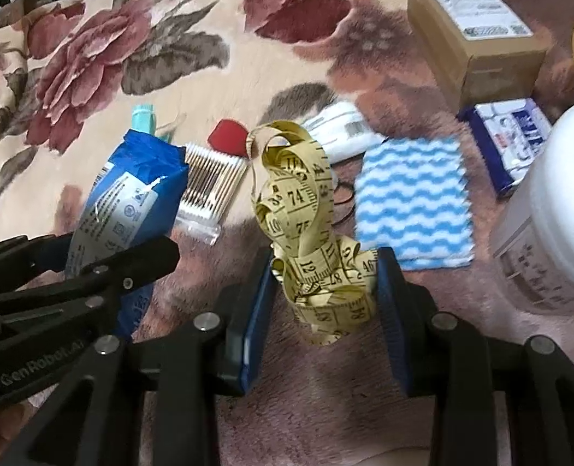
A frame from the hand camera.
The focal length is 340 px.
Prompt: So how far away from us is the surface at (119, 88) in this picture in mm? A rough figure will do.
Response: 541 mm

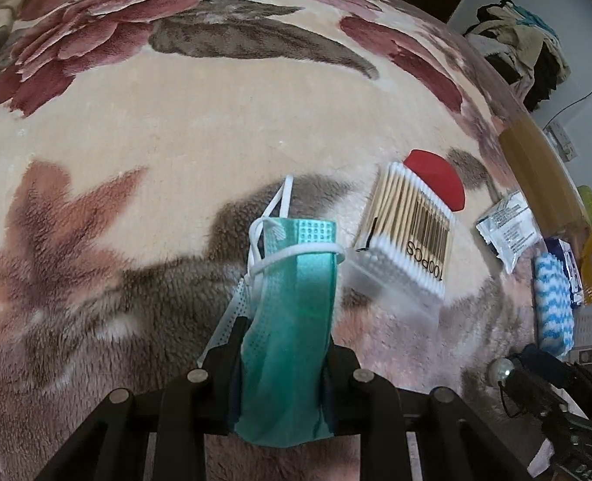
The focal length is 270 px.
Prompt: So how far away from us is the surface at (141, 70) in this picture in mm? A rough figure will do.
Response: 210 mm

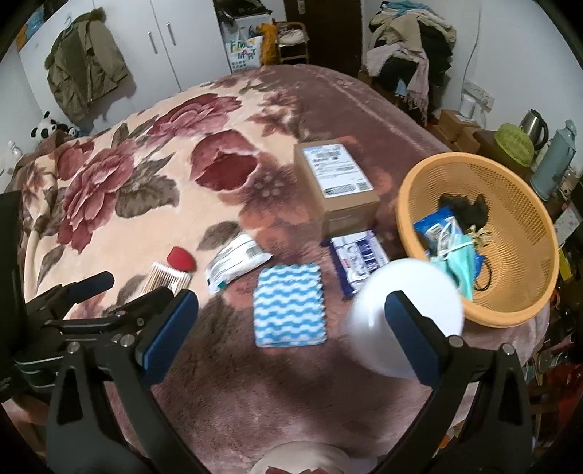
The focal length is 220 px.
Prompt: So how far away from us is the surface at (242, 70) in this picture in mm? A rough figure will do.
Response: 1299 mm

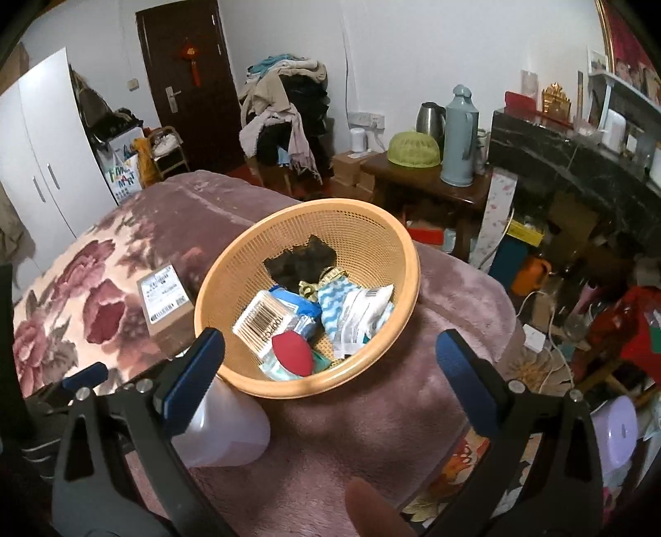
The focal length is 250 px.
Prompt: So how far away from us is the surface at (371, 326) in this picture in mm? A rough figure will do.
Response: 268 mm

